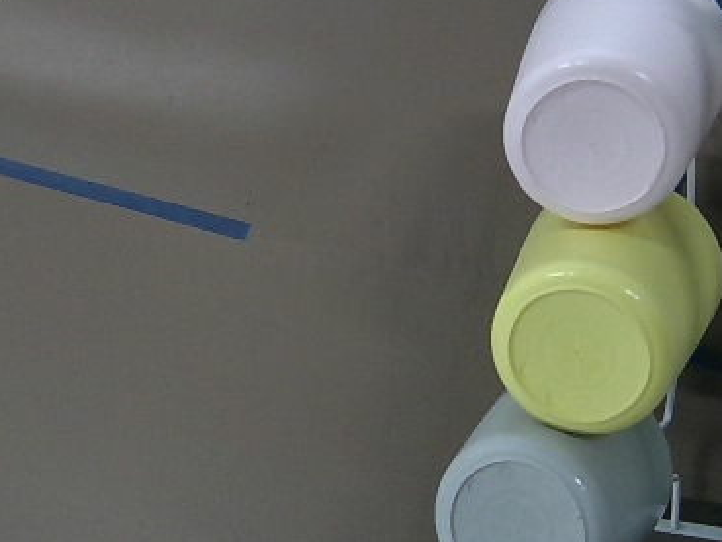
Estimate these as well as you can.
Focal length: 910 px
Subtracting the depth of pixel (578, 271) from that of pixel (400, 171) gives 18.6 cm.
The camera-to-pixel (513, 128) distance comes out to 28.5 cm.
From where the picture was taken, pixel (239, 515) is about 51.1 cm away.
